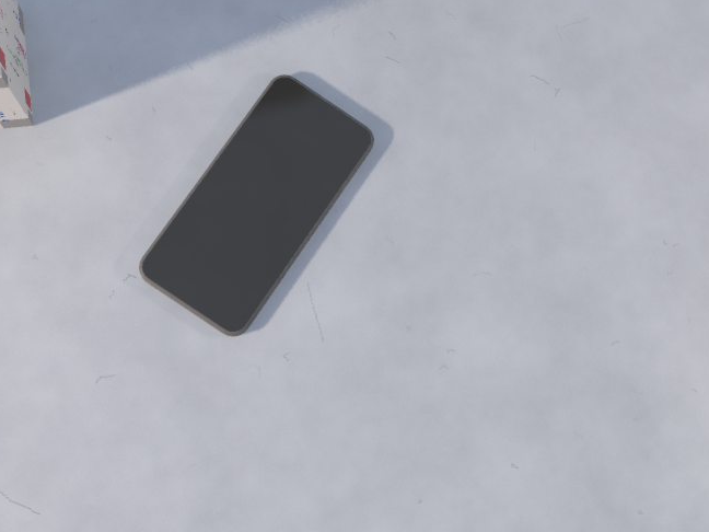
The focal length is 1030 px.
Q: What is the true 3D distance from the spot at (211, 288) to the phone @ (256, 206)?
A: 5.4 centimeters.
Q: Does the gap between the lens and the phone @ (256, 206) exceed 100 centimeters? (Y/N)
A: N.
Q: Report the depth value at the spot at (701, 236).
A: 62.4 centimeters.
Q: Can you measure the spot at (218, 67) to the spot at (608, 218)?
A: 25.1 centimeters.
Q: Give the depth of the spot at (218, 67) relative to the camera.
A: 61.0 centimeters.
